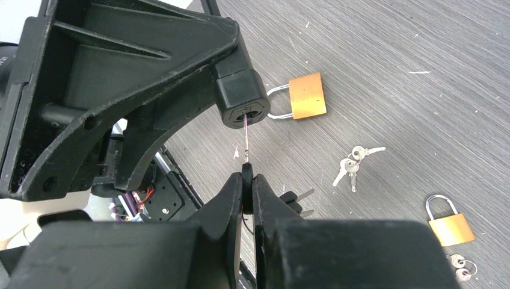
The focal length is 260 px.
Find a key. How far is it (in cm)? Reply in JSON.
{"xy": [351, 165], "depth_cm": 36.5}
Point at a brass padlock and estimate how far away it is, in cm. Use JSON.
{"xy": [450, 227], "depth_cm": 30.1}
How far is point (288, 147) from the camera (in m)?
0.406
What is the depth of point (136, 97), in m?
0.119
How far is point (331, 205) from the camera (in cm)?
36.7
